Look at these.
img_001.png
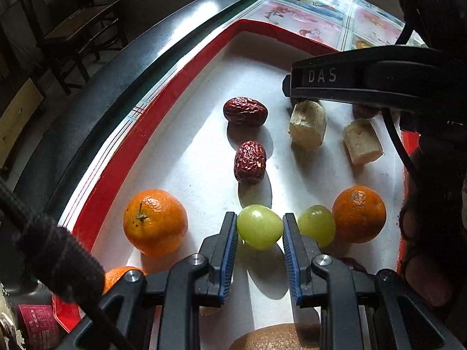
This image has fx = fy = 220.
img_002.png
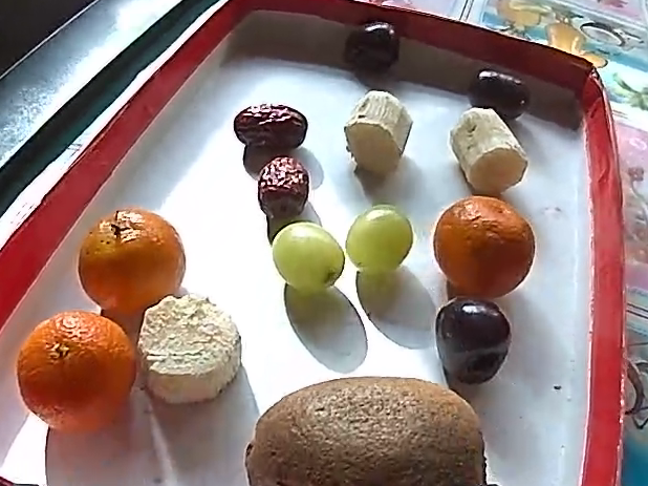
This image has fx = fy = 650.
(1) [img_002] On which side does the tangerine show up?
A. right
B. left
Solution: B
